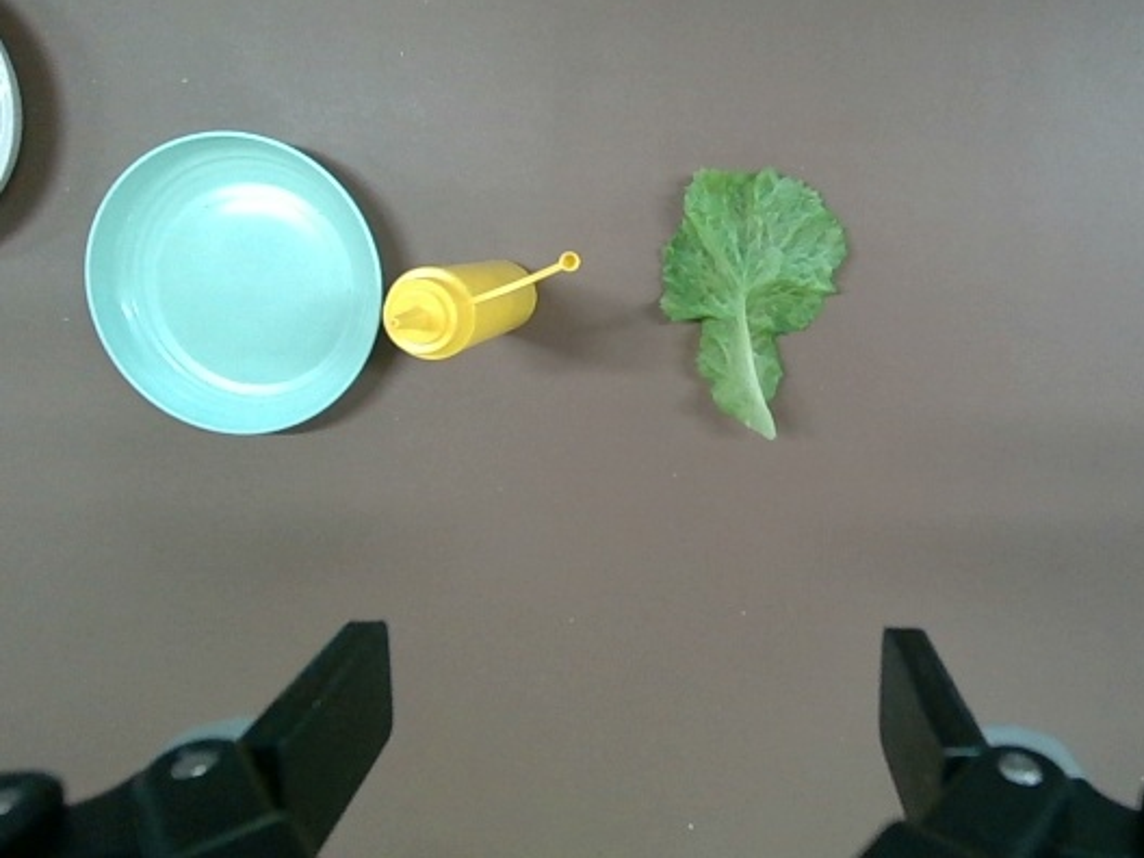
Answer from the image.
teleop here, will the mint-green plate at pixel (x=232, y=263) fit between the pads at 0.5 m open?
yep
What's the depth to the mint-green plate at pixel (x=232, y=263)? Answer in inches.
about 22 in
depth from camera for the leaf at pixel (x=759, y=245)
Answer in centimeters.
about 54 cm
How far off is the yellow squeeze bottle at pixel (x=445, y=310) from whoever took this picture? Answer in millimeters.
about 414 mm
